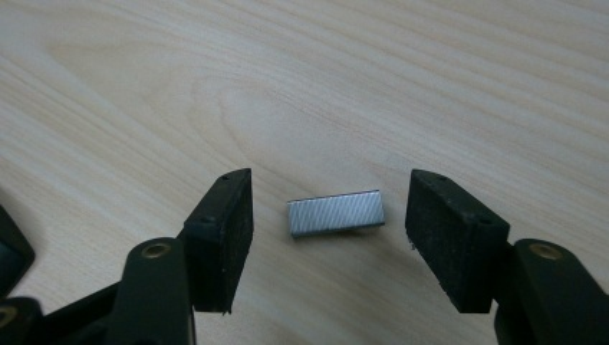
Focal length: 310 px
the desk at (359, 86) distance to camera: 13.5 centimetres.
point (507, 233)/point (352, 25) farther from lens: Point (352, 25).
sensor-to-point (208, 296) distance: 6.9 centimetres.
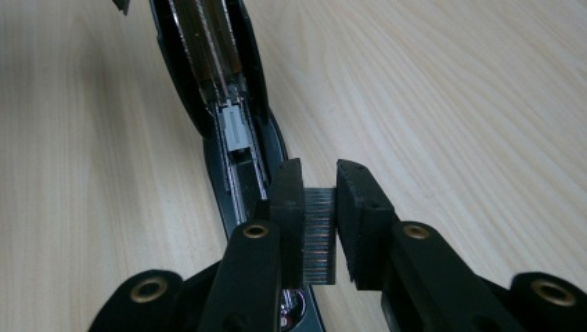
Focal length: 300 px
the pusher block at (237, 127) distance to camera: 17.2 centimetres.
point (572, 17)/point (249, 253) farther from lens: Point (572, 17).
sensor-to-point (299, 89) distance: 23.3 centimetres.
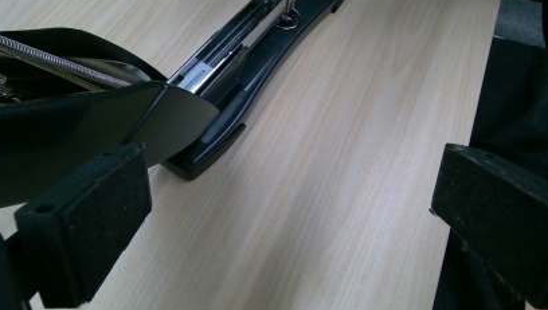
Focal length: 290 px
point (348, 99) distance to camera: 21.1 centimetres.
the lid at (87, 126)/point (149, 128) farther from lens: Point (149, 128).
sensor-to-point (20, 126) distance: 6.7 centimetres.
